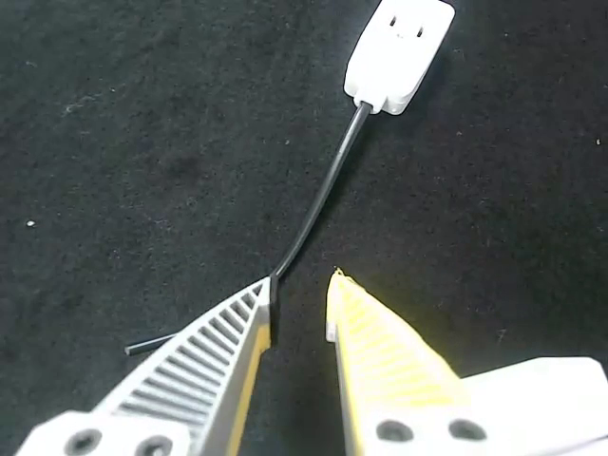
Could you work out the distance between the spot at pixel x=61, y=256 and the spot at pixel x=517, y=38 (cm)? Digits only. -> 21
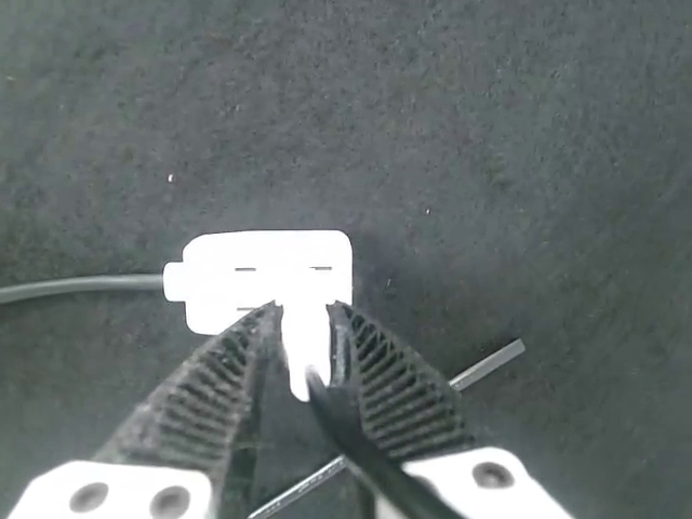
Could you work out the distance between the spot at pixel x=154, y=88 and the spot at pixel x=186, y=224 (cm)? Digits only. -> 4
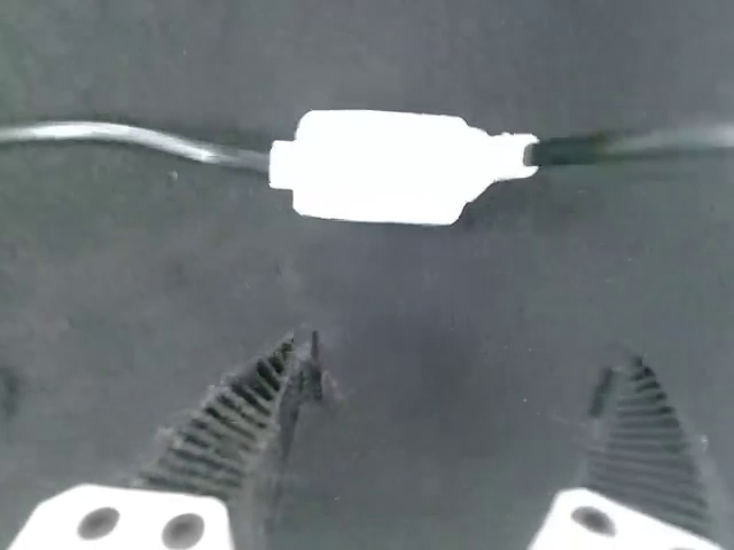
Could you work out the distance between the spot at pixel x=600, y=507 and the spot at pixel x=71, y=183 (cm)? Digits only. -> 16
